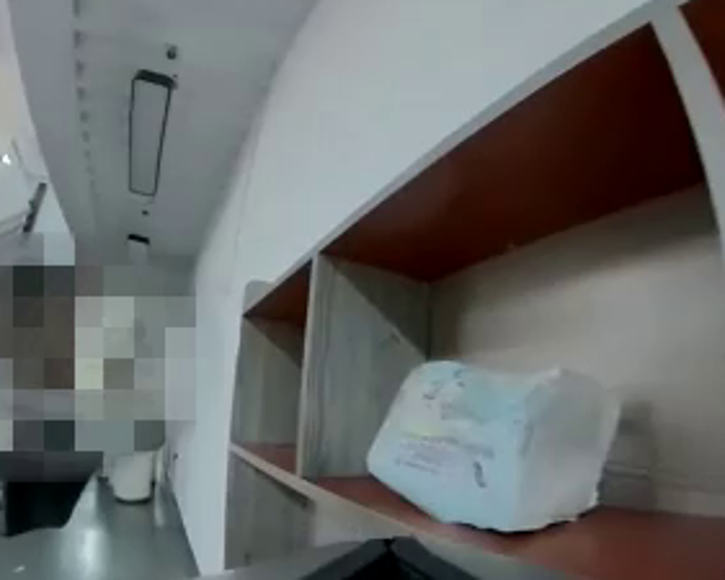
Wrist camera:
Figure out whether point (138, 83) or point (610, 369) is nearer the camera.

Looks like point (610, 369).

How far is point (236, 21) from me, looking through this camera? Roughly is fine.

1737 mm from the camera.

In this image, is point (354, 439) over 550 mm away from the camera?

No

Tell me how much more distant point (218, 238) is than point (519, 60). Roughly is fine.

Around 2017 mm, I think.

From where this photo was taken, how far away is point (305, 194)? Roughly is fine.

Point (305, 194) sits about 935 mm away.

